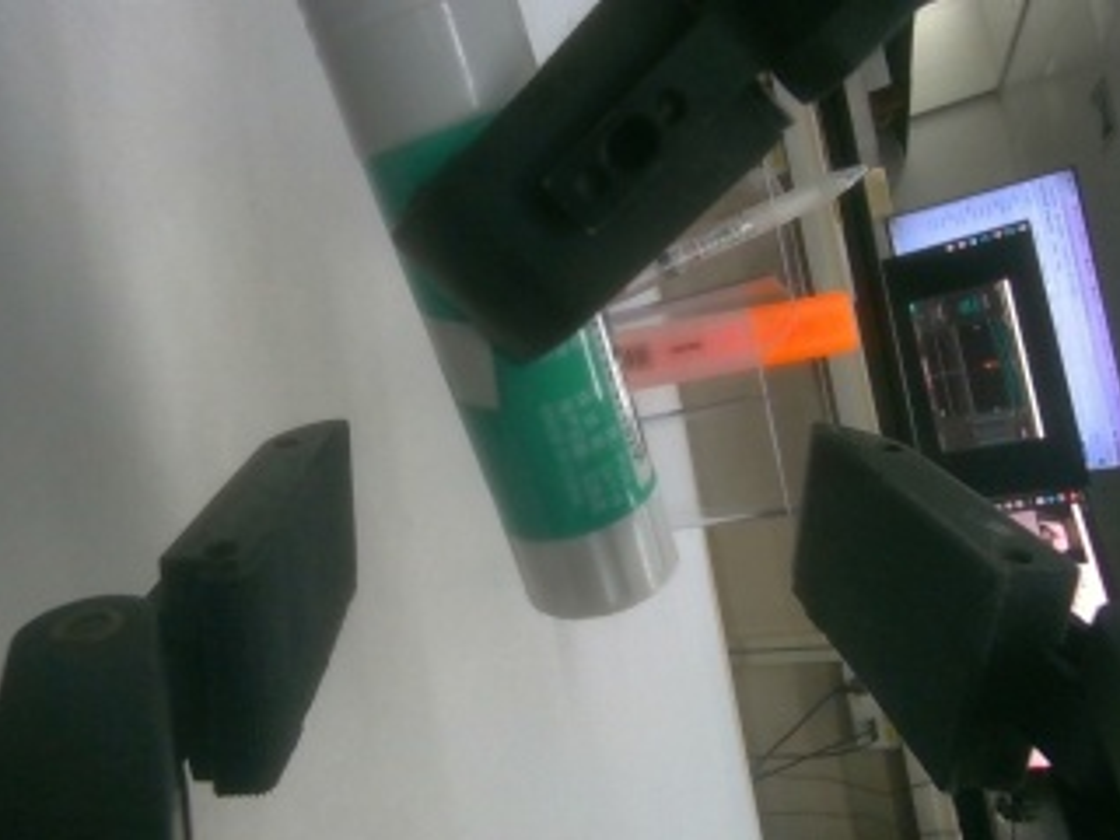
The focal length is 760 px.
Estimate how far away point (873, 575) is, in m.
0.09
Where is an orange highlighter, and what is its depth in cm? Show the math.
Position in the image: (792, 330)
Endpoints: (731, 313), (741, 368)
Span in pixels = sqrt((741 - 731)^2 + (368 - 313)^2) = 56 px
Real span: about 2.0 cm
Distance from the camera = focal length * real span / span in pixels = 760 * 2.0 / 56 = 27.1 cm
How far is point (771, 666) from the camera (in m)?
1.71
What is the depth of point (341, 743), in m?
0.17
